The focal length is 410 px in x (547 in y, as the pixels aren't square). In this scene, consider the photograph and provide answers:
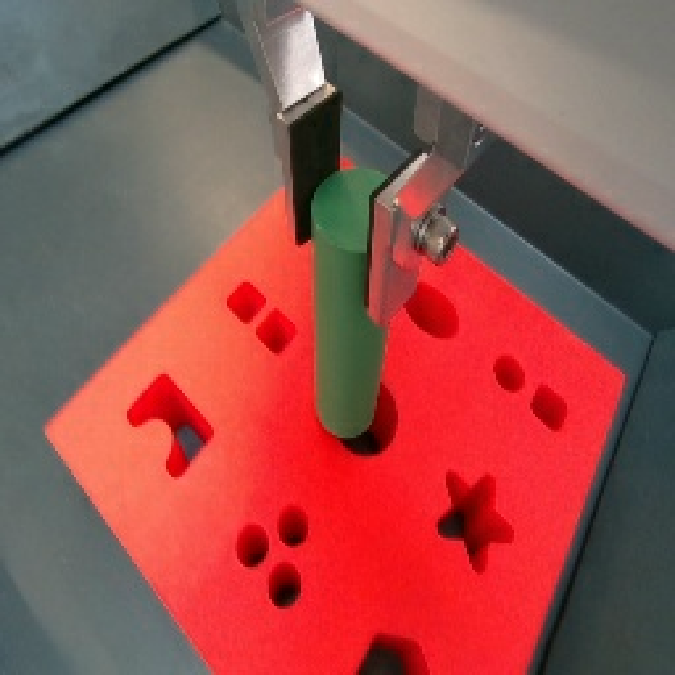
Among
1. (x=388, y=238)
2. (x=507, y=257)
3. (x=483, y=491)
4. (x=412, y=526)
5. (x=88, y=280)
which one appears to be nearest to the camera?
(x=388, y=238)

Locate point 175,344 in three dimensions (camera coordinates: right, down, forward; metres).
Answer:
(-0.088, 0.003, 0.233)

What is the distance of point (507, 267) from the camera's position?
0.337m

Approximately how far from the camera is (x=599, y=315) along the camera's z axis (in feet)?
1.057

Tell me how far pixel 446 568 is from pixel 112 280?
27.3 centimetres

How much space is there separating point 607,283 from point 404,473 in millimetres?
230

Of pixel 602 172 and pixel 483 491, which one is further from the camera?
pixel 483 491

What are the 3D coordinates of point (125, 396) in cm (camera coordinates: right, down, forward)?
(-10.9, 2.4, 21.8)

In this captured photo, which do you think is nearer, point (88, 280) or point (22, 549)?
point (22, 549)

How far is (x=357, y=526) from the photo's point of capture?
19.7cm

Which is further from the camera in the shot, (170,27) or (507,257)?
(170,27)

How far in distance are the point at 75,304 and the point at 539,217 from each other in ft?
1.193

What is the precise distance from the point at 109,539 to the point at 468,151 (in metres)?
0.242

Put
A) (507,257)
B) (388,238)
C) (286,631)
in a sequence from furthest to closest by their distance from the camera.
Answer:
(507,257) → (286,631) → (388,238)

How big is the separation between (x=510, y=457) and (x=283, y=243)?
165 millimetres

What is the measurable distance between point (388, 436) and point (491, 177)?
0.208 meters

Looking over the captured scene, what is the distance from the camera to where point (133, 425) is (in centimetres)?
21.9

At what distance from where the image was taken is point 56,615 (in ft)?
0.715

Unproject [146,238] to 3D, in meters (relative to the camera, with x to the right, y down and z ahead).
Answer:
(-0.147, -0.059, 0.328)

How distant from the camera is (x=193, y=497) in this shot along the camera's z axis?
0.198 m

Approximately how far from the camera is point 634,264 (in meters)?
0.304

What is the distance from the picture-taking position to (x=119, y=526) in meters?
0.191

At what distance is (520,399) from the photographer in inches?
9.09
